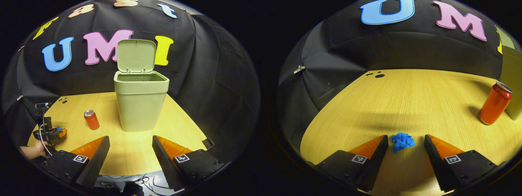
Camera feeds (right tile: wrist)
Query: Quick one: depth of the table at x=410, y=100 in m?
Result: The camera is 0.235 meters from the table at x=410, y=100.
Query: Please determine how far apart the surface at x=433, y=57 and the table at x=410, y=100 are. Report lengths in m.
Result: Best guess: 0.358 meters.
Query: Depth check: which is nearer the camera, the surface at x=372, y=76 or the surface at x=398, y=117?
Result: Closer: the surface at x=398, y=117
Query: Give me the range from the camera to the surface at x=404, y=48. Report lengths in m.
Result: 0.394 meters.
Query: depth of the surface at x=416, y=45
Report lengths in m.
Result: The camera is 0.365 meters from the surface at x=416, y=45.
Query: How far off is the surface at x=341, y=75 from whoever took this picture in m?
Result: Roughly 0.497 meters.
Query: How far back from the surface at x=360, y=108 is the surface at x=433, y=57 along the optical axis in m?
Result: Approximately 0.166 meters.
